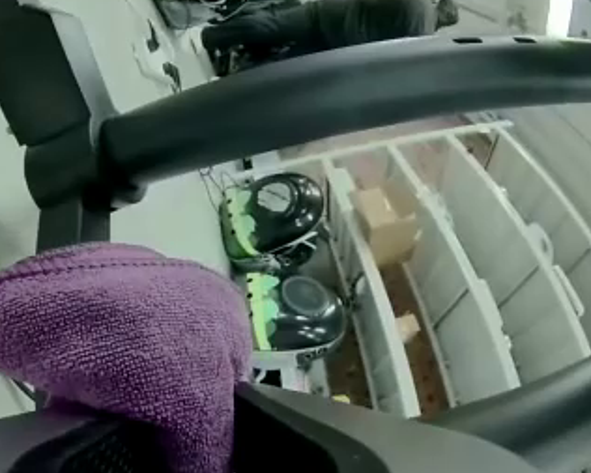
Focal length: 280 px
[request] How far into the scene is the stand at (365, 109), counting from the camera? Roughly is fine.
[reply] 0.15 m
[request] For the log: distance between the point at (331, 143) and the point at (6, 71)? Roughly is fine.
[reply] 3.03 m
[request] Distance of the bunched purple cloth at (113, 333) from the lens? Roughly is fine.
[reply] 0.06 m
